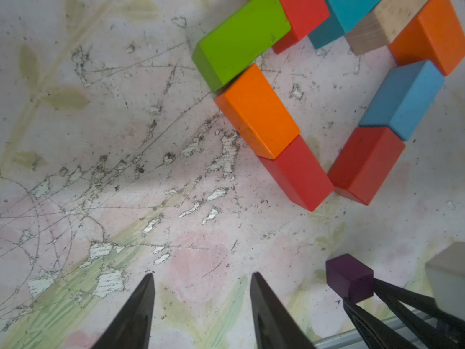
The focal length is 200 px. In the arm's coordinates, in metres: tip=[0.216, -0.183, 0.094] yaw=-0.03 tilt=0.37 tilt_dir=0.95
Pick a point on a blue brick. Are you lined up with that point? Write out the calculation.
Blue brick: pixel (400, 104)
Spot straight below the gripper: (183, 218)
Gap right in the picture: about 0.181 m
Gap up in the picture: about 0.091 m
Picture right, in the arm's axes = (cos(yaw), sin(yaw)) = (cos(-0.03), sin(-0.03)) = (1.000, -0.030)
Picture up, in the arm's axes = (-sin(yaw), cos(yaw)) = (0.030, 1.000)
Move = gap right * picture right + gap up * picture up = 0.181 * (1.000, -0.030) + 0.091 * (0.030, 1.000) = (0.184, 0.086) m
Target = tip + move = (0.216, -0.183) + (0.184, 0.086) = (0.400, -0.097) m
Distance to move = sqrt(0.184^2 + 0.086^2) = 0.203 m
Lined up (within 0.02 m)? 0.203 >= 0.02, so no
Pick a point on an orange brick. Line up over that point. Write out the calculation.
Orange brick: pixel (251, 105)
Spot straight below the gripper: (183, 218)
Gap right in the picture: about 0.045 m
Gap up in the picture: about 0.086 m
Picture right, in the arm's axes = (cos(yaw), sin(yaw)) = (cos(-0.03), sin(-0.03)) = (1.000, -0.030)
Picture up, in the arm's axes = (-sin(yaw), cos(yaw)) = (0.030, 1.000)
Move = gap right * picture right + gap up * picture up = 0.045 * (1.000, -0.030) + 0.086 * (0.030, 1.000) = (0.048, 0.085) m
Target = tip + move = (0.216, -0.183) + (0.048, 0.085) = (0.264, -0.098) m
Distance to move = sqrt(0.048^2 + 0.085^2) = 0.098 m
Lined up already (within 0.02 m)? 0.098 >= 0.02, so no
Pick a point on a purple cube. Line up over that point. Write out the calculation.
Purple cube: pixel (349, 275)
Spot straight below the gripper: (183, 218)
Gap right in the picture: about 0.161 m
Gap up in the picture: about -0.059 m
Picture right, in the arm's axes = (cos(yaw), sin(yaw)) = (cos(-0.03), sin(-0.03)) = (1.000, -0.030)
Picture up, in the arm's axes = (-sin(yaw), cos(yaw)) = (0.030, 1.000)
Move = gap right * picture right + gap up * picture up = 0.161 * (1.000, -0.030) + (-0.059) * (0.030, 1.000) = (0.159, -0.064) m
Target = tip + move = (0.216, -0.183) + (0.159, -0.064) = (0.375, -0.247) m
Distance to move = sqrt(0.159^2 + (-0.064)^2) = 0.171 m
Lined up already (within 0.02 m)? 0.171 >= 0.02, so no
